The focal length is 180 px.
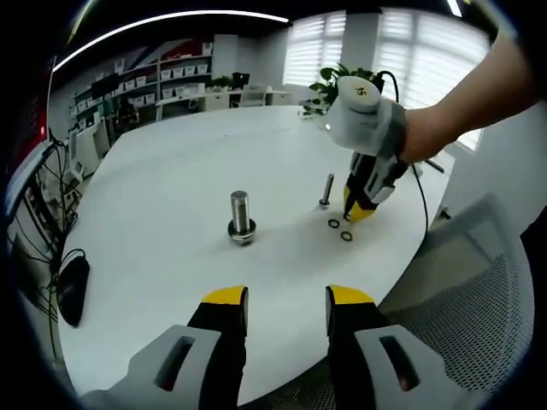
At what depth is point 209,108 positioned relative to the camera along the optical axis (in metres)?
2.415

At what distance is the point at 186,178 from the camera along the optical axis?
1.091ft

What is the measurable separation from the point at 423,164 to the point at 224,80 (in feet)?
11.575

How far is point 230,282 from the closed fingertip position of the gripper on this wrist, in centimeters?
8.7

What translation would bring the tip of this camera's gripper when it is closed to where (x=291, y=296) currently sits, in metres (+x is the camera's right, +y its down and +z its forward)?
(0.011, 0.045, 0.053)

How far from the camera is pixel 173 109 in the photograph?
11.582 ft

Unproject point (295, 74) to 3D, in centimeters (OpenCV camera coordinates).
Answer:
(25.4, -299.1, 326.6)

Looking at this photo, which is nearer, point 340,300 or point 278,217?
point 340,300

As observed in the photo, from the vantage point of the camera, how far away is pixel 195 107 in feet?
11.534

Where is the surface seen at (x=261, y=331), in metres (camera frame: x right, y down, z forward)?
(-0.021, 0.120, 0.144)

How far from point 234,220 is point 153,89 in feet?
18.274

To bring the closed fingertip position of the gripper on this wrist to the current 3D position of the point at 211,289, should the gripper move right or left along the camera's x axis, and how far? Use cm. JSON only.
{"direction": "left", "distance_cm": 7.7}

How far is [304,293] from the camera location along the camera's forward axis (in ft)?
0.596

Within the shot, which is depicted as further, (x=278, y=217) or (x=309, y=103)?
(x=309, y=103)

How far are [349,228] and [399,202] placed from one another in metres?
0.178

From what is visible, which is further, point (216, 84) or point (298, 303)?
point (216, 84)

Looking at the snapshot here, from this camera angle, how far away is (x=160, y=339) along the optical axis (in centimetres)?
4.5

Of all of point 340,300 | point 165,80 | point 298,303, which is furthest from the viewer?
point 165,80

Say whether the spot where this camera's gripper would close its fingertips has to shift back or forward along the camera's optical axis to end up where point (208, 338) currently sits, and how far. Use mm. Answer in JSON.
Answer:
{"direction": "back", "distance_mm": 70}

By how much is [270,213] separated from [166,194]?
8.00 inches

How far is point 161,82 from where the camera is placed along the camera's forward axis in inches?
124.56

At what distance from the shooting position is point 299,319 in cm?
15.7

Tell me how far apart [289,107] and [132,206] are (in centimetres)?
121.4

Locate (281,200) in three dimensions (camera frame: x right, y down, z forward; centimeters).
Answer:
(-0.4, -1.3, 30.4)

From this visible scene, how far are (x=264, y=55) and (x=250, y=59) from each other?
16.77 inches

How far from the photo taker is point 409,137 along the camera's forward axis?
5.94 inches

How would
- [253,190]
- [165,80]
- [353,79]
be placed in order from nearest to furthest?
[353,79] → [253,190] → [165,80]
